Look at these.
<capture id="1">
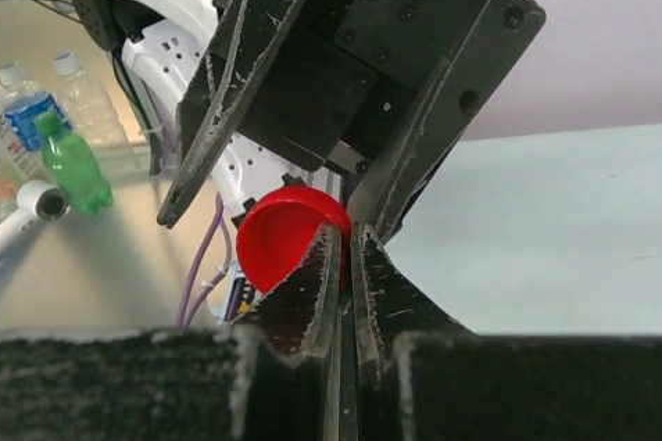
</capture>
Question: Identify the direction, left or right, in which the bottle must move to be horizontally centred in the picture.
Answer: right

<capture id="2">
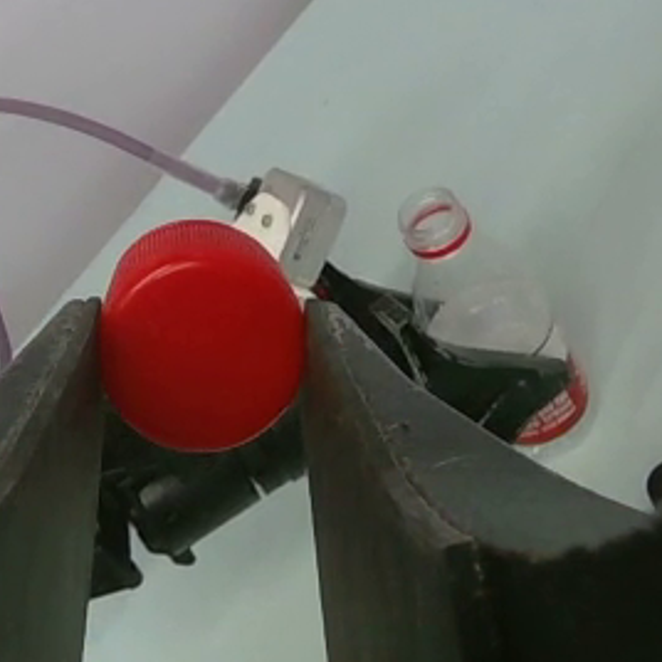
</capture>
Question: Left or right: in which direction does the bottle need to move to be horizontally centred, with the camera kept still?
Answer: left

